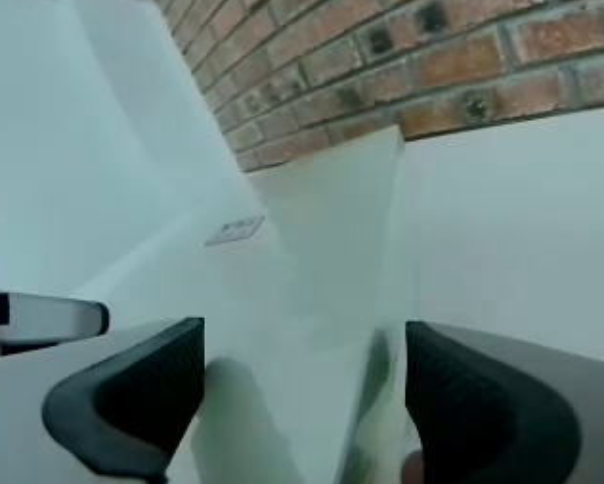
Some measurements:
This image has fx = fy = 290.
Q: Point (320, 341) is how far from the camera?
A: Its depth is about 11.0 centimetres.
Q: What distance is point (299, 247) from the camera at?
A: The camera is 14.5 centimetres from point (299, 247).
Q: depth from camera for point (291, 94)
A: Looks like 46.5 centimetres.
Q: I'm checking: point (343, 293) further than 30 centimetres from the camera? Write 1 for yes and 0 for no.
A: 0
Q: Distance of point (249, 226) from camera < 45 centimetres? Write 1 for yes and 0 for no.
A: 1
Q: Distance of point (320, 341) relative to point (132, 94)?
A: About 71.2 centimetres, straight-line.
